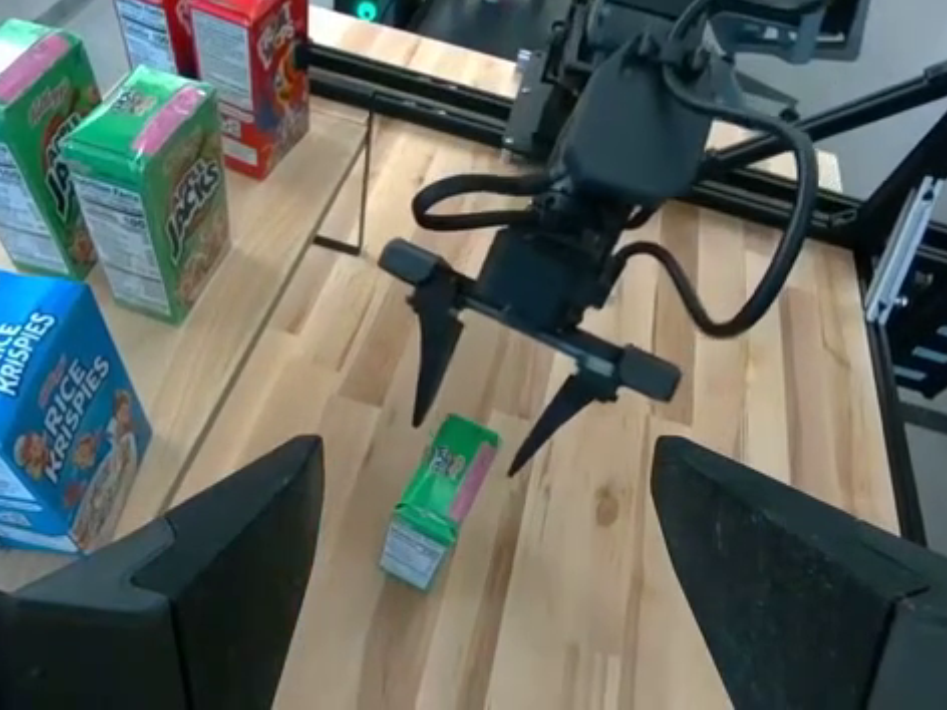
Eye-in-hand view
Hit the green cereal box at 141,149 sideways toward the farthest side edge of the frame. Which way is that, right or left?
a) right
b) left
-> a) right
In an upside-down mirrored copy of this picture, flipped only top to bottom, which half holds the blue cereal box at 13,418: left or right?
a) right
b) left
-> b) left
